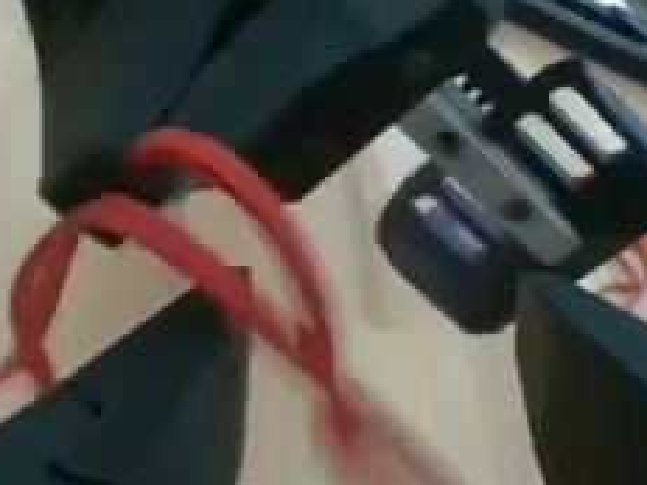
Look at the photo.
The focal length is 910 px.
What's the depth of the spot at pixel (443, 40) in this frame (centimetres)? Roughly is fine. 15 centimetres
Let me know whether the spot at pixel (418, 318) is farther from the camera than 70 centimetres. Nope
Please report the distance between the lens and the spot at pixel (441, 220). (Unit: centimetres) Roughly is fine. 20 centimetres
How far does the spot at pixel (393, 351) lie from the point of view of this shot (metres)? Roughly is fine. 0.32 metres
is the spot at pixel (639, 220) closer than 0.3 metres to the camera Yep
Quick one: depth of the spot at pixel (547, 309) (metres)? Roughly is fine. 0.10 metres
